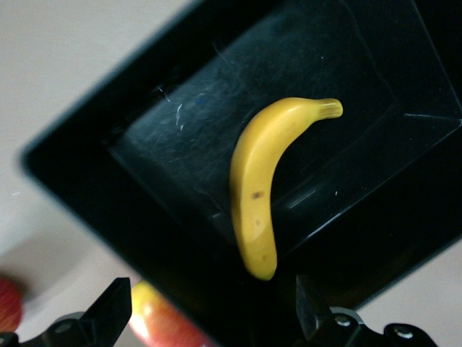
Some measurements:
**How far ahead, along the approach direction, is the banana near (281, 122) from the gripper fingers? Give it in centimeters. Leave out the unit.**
8.1

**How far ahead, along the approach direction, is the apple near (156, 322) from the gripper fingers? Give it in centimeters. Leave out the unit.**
9.6

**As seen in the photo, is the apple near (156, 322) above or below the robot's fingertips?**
below

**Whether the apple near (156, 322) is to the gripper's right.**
no

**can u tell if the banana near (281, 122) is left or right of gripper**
right

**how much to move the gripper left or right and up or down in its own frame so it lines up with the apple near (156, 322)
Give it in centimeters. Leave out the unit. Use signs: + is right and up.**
[-6.4, -8.6]

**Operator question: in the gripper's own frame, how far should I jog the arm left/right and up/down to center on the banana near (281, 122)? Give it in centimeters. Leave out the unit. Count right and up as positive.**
[5.1, 10.1]

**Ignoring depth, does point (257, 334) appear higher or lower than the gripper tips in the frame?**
lower

